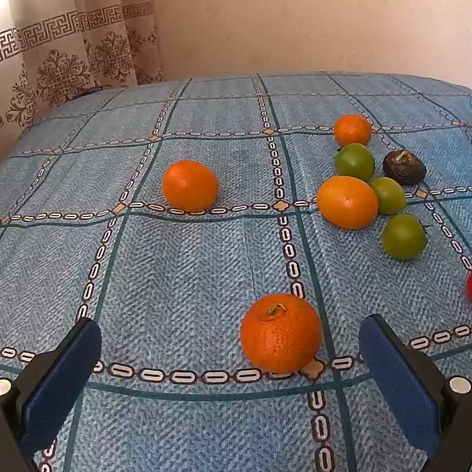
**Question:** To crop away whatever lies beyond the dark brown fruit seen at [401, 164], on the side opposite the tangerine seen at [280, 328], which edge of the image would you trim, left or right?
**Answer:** right

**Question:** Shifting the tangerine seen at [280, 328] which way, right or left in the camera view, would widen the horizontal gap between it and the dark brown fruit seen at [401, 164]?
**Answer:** left

